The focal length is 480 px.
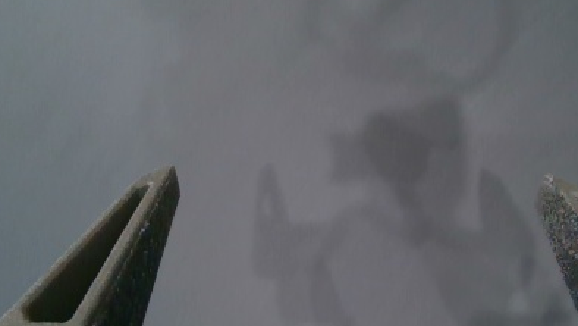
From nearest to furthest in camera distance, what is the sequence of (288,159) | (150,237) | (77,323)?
(77,323) < (150,237) < (288,159)

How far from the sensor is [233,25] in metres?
0.23

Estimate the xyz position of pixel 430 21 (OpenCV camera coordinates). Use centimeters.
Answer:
(6.3, -6.2, 21.1)

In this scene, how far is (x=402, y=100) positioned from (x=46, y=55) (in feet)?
0.58

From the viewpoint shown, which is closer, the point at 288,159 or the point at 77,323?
the point at 77,323

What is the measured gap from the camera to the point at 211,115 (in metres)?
0.23

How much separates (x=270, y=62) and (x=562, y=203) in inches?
5.89

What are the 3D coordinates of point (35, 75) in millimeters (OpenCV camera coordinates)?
(-127, -43, 251)

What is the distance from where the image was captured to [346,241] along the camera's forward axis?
227mm

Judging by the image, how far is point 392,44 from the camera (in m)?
0.21

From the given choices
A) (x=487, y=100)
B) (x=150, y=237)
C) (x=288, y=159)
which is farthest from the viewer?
(x=288, y=159)

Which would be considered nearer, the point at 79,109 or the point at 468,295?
the point at 468,295

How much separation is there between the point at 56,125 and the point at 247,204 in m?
0.11

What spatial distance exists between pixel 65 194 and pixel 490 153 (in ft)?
0.70

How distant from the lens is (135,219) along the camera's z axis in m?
0.10

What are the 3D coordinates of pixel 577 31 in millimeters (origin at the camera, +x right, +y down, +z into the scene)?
(122, -56, 198)

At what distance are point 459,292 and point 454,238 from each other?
0.03m

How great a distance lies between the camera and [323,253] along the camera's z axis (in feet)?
0.75

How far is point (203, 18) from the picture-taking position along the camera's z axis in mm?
231

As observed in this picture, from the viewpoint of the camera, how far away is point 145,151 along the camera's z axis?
0.796 feet

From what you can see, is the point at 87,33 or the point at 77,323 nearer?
the point at 77,323

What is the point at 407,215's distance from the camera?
8.67 inches

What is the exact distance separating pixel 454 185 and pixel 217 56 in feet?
0.41
